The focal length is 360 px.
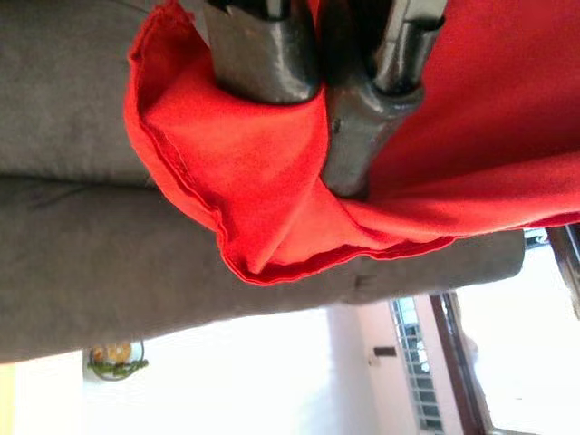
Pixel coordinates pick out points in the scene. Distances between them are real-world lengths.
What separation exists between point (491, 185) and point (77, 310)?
0.459 meters

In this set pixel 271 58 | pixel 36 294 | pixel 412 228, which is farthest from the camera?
pixel 36 294

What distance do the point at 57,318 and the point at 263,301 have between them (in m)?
0.279

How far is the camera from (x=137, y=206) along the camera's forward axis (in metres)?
0.467

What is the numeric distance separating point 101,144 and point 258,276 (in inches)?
17.36

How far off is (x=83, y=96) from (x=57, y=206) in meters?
0.134

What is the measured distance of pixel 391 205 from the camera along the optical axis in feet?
0.302

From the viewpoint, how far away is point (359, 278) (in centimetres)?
73.4

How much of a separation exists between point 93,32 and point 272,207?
47.5 centimetres

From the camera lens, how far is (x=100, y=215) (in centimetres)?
43.8

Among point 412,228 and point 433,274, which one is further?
point 433,274

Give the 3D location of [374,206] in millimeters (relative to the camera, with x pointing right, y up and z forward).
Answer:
(21, 2, 90)

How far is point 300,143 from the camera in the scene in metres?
0.064

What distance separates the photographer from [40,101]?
1.322ft

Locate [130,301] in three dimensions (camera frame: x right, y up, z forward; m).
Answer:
(-0.203, -0.109, 0.448)

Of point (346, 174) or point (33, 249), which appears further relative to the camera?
point (33, 249)

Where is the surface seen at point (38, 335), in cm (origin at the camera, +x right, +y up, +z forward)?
(-28.6, -13.7, 40.1)

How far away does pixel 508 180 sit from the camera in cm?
9.1

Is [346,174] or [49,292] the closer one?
[346,174]

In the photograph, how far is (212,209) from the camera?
0.248ft

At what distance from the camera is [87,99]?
42.7 centimetres

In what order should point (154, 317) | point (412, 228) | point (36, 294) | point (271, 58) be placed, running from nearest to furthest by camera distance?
point (271, 58)
point (412, 228)
point (36, 294)
point (154, 317)

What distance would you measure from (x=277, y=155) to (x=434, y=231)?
47 millimetres
